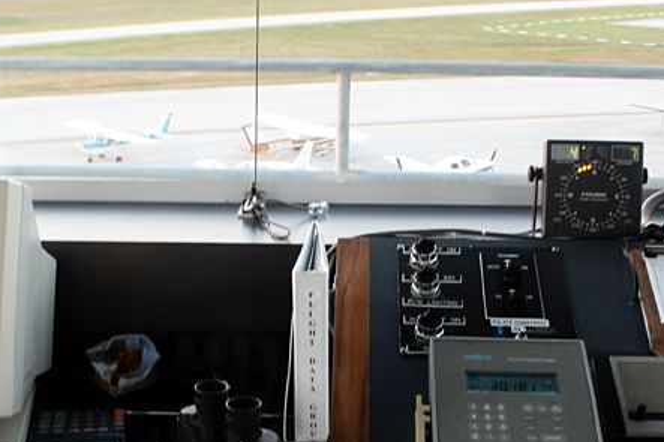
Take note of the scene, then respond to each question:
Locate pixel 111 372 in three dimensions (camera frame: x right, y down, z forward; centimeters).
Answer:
(-44, 30, 165)

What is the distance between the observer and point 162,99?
367cm

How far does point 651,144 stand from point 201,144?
146cm

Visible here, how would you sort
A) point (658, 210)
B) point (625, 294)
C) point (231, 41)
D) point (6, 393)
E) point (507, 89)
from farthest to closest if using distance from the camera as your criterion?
point (507, 89)
point (231, 41)
point (658, 210)
point (625, 294)
point (6, 393)

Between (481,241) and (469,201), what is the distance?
578mm

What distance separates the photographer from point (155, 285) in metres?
1.77

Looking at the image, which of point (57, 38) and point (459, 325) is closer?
point (459, 325)

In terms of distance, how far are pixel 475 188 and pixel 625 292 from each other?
0.66 metres

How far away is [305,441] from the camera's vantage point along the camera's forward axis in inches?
51.4

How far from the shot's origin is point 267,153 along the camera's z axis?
2.22 meters

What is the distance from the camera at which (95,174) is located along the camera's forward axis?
2149 mm

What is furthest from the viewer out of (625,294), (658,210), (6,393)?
(658,210)

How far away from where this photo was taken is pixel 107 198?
6.96 feet

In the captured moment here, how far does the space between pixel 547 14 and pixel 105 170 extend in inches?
136

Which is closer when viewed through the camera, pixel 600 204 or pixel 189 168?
pixel 600 204

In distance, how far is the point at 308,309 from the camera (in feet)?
4.16

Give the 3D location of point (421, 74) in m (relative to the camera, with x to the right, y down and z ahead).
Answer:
(0.24, -0.41, 2.46)

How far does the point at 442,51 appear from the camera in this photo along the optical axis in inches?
230

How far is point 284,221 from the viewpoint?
1.98 m

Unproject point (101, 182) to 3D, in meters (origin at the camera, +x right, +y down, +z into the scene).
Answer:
(-0.58, -0.10, 2.11)

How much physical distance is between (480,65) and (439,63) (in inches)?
11.7

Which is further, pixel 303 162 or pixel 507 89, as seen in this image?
pixel 507 89

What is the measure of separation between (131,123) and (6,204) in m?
1.19
